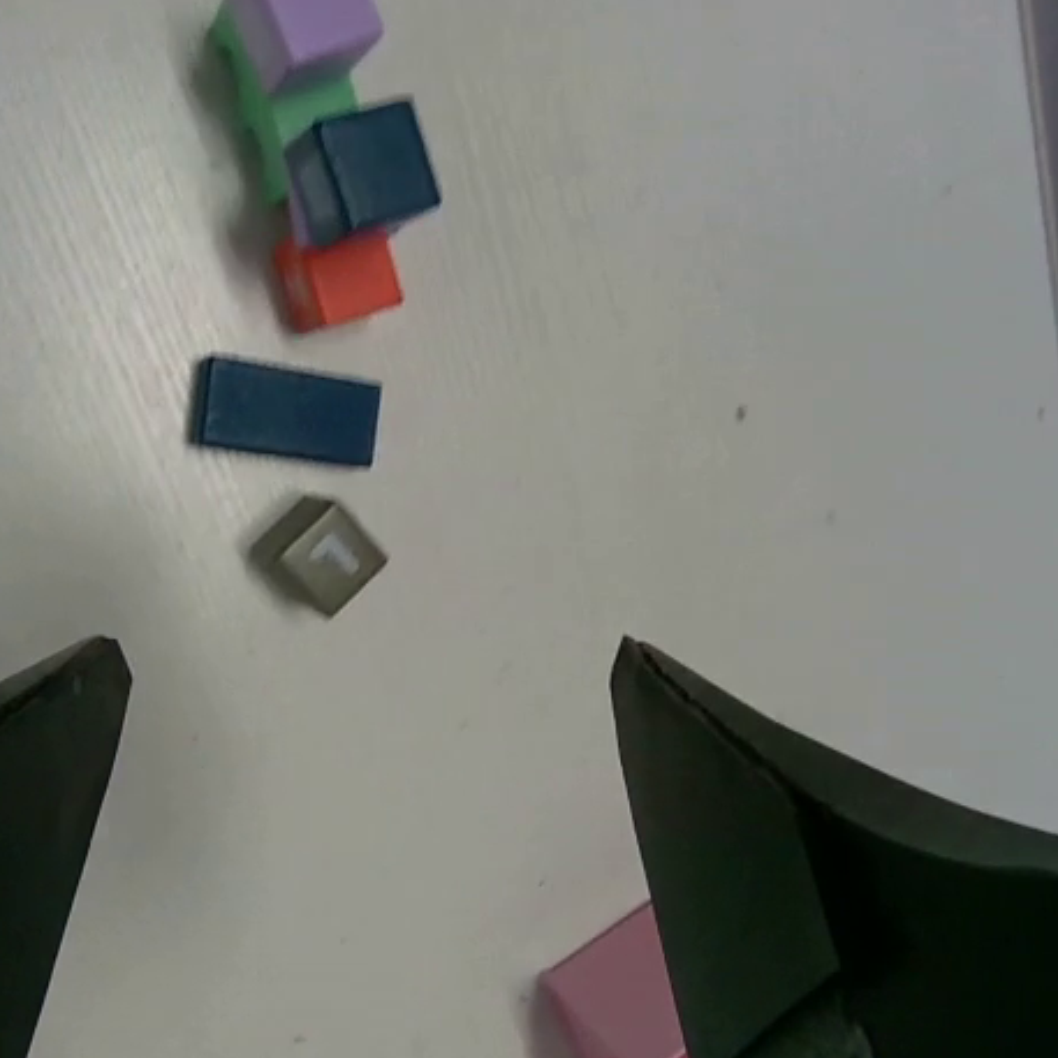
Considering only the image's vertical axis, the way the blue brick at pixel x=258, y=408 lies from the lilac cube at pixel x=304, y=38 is down.
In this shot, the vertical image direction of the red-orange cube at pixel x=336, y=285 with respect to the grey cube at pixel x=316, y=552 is up.
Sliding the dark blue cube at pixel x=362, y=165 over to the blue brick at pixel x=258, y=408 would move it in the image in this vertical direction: down.
